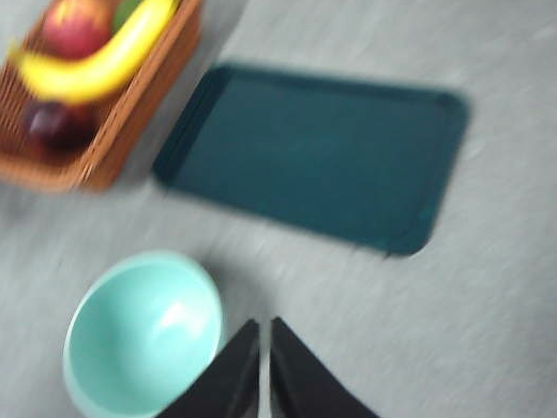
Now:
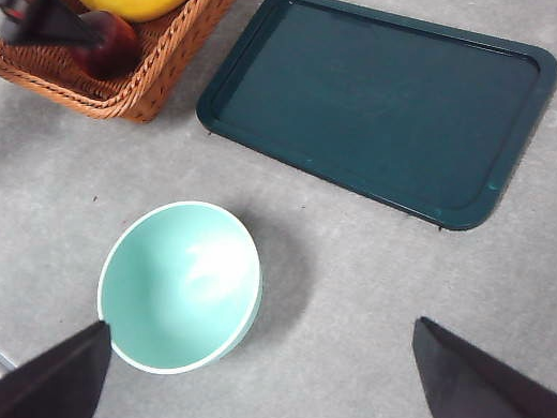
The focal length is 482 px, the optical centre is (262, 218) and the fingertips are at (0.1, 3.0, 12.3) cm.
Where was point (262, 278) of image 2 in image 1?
[225, 323]
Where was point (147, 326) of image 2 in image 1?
[116, 381]
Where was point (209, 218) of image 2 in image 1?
[170, 272]
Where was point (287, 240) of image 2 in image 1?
[248, 284]
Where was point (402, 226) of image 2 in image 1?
[352, 259]
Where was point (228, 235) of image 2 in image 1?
[189, 286]
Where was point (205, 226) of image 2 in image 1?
[166, 281]
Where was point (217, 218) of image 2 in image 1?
[178, 271]
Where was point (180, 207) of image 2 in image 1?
[141, 265]
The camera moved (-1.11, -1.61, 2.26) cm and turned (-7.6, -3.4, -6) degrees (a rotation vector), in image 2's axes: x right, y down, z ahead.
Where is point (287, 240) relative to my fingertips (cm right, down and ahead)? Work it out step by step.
Same point in image 1: (248, 284)
Lens distortion: small
Corrected for the turn = (248, 284) rotated by (7.6, 3.4, 6) degrees = (273, 219)
Disparity in y = 219 - 240 = -21 px
Pixels from centre = 219 - 218 = 1 px
Depth = (focal length * move down - pixels from centre * move ahead) / disparity = (482 * (-1.61) - 1 * 2.26) / (-21) = (-776.02 - 2.26) / (-21) = -778.28 / (-21) = 37.1 cm
Right of the camera = (x - centre x) * depth / focal length = (287 - 262) * 37.1 / 482 = 1.9 cm
Down from the camera = (y - centre y) * depth / focal length = (240 - 218) * 37.1 / 482 = 1.7 cm
From the fingertips = (right, down, depth) - fingertips = (1.9, 1.7, 37.1) - (0.1, 3.0, 12.3) = (1.8, -1.3, 24.8) cm
Between the fingers? no
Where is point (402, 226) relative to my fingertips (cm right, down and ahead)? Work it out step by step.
Same point in image 1: (352, 259)
Lens distortion: small
Corrected for the turn = (352, 259) rotated by (7.6, 3.4, 6) degrees = (380, 206)
Disparity in x = 380 - 402 = -22 px
Pixels from centre = 380 - 262 = 118 px
Depth = (focal length * move right - pixels from centre * move ahead) / disparity = (482 * (-1.11) - 118 * 2.26) / (-22) = (-535.02 - 266.68) / (-22) = -801.7 / (-22) = 36.4 cm
Right of the camera = (x - centre x) * depth / focal length = (402 - 262) * 36.4 / 482 = 10.6 cm
Down from the camera = (y - centre y) * depth / focal length = (226 - 218) * 36.4 / 482 = 0.6 cm
From the fingertips = (right, down, depth) - fingertips = (10.6, 0.6, 36.4) - (0.1, 3.0, 12.3) = (10.5, -2.4, 24.1) cm
Between the fingers? no
